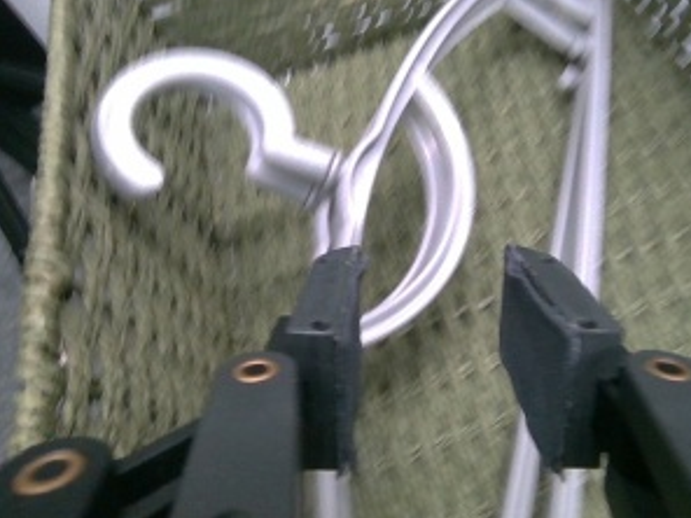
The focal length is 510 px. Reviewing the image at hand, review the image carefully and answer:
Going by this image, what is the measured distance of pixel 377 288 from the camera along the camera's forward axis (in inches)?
9.12

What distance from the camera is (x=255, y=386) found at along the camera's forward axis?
0.226ft

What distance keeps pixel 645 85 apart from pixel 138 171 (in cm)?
23.8

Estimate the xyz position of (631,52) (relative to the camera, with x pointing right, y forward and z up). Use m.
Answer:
(0.151, 0.255, 0.109)

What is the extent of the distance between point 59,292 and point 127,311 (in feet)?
0.098

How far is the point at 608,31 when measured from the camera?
248 mm

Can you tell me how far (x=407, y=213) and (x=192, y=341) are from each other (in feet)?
0.376

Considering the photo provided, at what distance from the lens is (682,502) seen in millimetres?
49

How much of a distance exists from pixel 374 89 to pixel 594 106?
0.117m

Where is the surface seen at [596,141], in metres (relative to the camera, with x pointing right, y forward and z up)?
(0.118, 0.230, 0.056)

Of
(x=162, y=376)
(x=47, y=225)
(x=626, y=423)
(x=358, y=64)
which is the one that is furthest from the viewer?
(x=358, y=64)

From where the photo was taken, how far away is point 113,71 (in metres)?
0.202

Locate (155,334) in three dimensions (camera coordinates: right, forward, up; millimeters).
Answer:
(-60, 165, -24)

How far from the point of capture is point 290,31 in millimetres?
286

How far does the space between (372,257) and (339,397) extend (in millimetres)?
165

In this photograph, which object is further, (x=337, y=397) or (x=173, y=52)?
(x=173, y=52)

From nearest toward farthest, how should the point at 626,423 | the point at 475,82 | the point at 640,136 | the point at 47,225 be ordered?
the point at 626,423 < the point at 47,225 < the point at 640,136 < the point at 475,82

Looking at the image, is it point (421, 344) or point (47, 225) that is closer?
point (47, 225)

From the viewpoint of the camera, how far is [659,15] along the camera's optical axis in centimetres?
24.7

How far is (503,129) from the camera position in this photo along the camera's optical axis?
0.833ft

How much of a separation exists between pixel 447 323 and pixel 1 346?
109.6 cm

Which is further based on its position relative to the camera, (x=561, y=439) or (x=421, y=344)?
(x=421, y=344)

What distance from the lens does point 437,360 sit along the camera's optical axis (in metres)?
0.208
